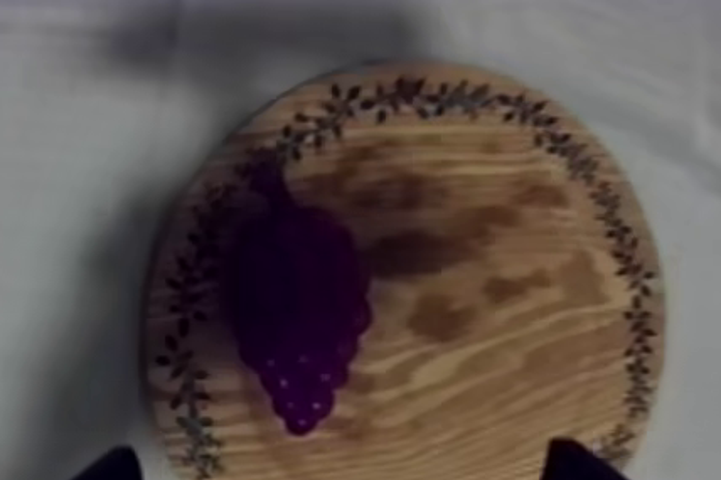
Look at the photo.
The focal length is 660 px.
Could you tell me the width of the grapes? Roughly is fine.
7 cm, roughly.

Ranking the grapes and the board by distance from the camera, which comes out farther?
I think the board.

